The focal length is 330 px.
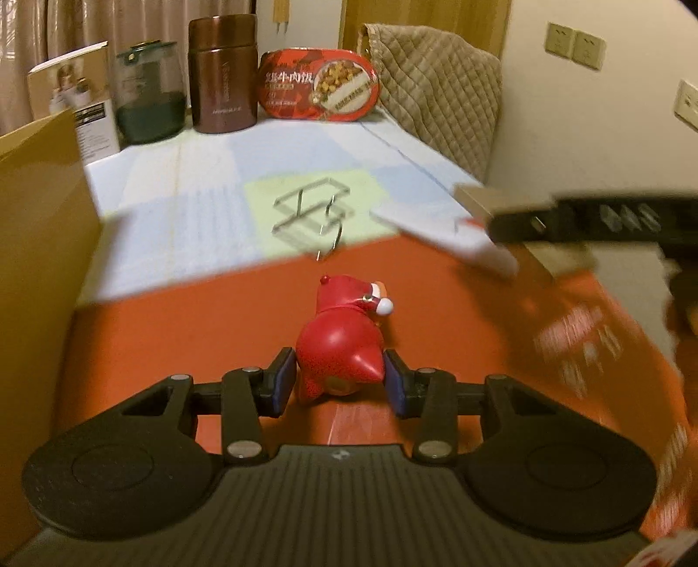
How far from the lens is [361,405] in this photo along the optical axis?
0.168m

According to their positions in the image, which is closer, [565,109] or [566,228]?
[566,228]

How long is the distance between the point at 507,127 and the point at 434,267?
2.542 feet

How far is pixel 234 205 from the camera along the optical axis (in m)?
0.301

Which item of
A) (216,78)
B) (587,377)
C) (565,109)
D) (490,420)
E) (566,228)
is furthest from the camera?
(565,109)

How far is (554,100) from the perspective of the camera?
0.606m

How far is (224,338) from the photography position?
19.3 centimetres

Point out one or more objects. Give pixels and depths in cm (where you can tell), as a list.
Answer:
- flattened red carton sheet (209,331): 19.5 cm
- wire rack (312,213)
- big open cardboard box (39,227)
- small red figurine (338,344): 13.5 cm
- white remote-like bar (440,237): 27.1 cm

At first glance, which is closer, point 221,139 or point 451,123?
point 221,139

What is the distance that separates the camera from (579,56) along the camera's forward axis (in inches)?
19.07

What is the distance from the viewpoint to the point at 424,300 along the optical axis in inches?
9.10

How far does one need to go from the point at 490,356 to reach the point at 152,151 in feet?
1.614

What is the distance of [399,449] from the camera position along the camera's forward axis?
0.060 meters

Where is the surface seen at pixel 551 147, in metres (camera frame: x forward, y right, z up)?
(0.669, 0.548, 0.336)

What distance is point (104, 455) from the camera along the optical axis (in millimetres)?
47

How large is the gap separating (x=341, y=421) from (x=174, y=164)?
14.61 inches

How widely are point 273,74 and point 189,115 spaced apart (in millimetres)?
173

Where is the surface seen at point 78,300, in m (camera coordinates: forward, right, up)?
(0.195, -0.206, -0.018)
